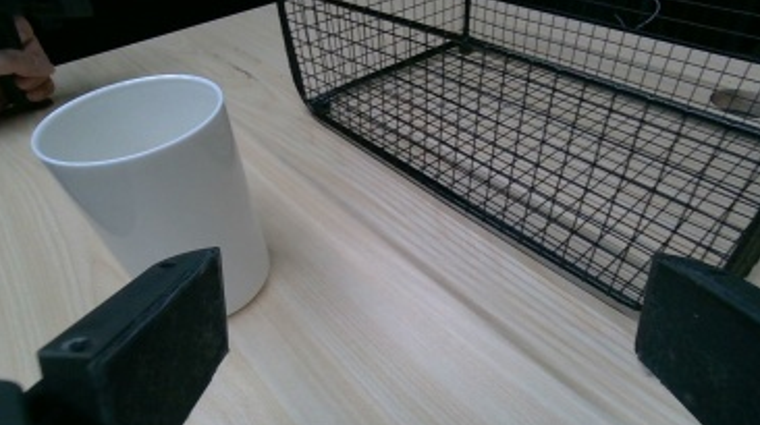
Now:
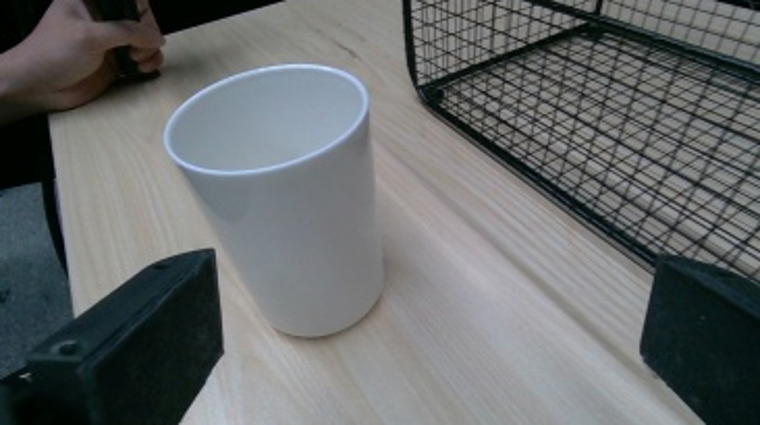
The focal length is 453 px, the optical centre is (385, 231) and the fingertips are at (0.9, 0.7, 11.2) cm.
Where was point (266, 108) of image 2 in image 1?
[140, 115]
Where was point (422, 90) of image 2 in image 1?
[310, 102]
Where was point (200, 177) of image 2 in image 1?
[66, 172]
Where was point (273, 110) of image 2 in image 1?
[147, 117]
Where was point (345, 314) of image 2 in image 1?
[233, 299]
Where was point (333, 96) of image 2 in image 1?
[196, 100]
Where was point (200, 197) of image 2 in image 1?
[77, 204]
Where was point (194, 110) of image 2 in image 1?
[65, 118]
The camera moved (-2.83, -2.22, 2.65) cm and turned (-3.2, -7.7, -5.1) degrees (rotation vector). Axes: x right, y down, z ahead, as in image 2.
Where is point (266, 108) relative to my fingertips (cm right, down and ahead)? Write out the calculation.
Match in image 1: (140, 115)
Lens distortion: small
Without the rotation = (140, 115) rotated by (3.2, 7.7, 5.1) degrees = (222, 77)
Parallax in x = 222 - 266 = -44 px
Pixels from centre = 222 - 385 = -163 px
Depth = (focal length × move right - pixels from centre × move ahead) / parallax = (453 × (-2.83) - (-163) × 2.65) / (-44) = (-1281.99 - (-431.95)) / (-44) = -850.04 / (-44) = 19.3 cm
Right of the camera = (x - centre x) × depth / focal length = (266 - 385) × 19.3 / 453 = -5.1 cm
Down from the camera = (y - centre y) × depth / focal length = (108 - 231) × 19.3 / 453 = -5.2 cm
Offset = (right, down, depth) - fingertips = (-5.1, -5.2, 19.3) - (0.9, 0.7, 11.2) = (-6.0, -5.9, 8.1) cm
If I closed now, would that point be between the fingertips? no
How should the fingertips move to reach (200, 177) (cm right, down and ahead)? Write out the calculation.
Match in image 1: (66, 172)
Lens distortion: small
Without the rotation = (66, 172) rotated by (3.2, 7.7, 5.1) degrees = (154, 128)
Parallax in y = 128 - 177 = -49 px
Pixels from centre = 128 - 231 = -103 px
Depth = (focal length × move down - pixels from centre × move ahead) / parallax = (453 × (-2.22) - (-103) × 2.65) / (-49) = (-1005.66 - (-272.95)) / (-49) = -732.71 / (-49) = 15.0 cm
Right of the camera = (x - centre x) × depth / focal length = (200 - 385) × 15.0 / 453 = -6.1 cm
Down from the camera = (y - centre y) × depth / focal length = (177 - 231) × 15.0 / 453 = -1.8 cm
Offset = (right, down, depth) - fingertips = (-6.1, -1.8, 15.0) - (0.9, 0.7, 11.2) = (-7.0, -2.5, 3.8) cm
If I closed now, would that point be between the fingertips? no
